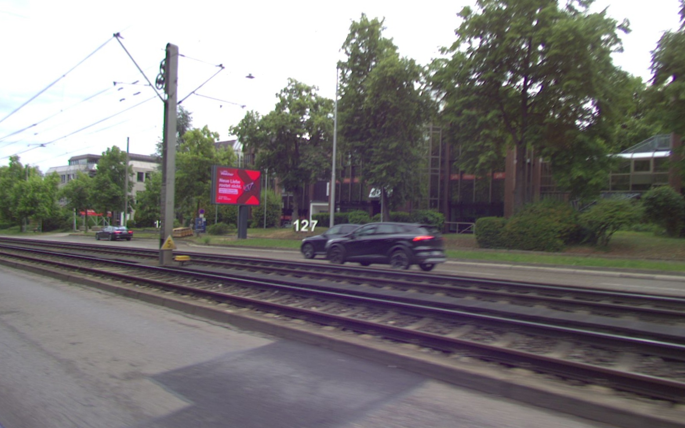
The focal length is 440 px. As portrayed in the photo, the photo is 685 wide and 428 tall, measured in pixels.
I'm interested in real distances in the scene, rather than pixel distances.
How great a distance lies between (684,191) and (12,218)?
83.2 metres

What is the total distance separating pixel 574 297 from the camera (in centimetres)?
858

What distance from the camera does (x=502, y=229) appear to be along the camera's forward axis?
22700 mm

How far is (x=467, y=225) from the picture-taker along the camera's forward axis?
32.7m

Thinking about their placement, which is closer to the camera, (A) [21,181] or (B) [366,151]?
(B) [366,151]

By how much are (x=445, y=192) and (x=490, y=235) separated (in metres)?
12.5

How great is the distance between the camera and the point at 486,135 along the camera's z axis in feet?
71.2

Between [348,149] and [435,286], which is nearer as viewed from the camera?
[435,286]

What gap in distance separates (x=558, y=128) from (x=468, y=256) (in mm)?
11807

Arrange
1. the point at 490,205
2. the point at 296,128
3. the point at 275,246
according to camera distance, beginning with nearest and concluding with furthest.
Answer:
the point at 275,246, the point at 490,205, the point at 296,128

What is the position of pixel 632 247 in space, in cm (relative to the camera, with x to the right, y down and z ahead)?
(1315, 148, 2000)

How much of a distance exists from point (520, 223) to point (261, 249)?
1543 cm

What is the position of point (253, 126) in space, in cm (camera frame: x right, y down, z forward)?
(-686, -652, 3361)

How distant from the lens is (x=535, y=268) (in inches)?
662

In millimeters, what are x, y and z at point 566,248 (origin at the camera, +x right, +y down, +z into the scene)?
(10715, 1603, 21075)

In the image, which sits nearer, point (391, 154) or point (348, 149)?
point (391, 154)

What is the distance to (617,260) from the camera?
16.1 meters

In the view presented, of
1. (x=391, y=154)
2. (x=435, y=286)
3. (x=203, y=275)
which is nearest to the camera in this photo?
(x=435, y=286)

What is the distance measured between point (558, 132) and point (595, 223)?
469 cm

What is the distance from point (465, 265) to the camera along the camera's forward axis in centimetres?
1303

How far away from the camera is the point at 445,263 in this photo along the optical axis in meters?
12.6

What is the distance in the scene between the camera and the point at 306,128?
111ft

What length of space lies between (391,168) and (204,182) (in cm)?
2267
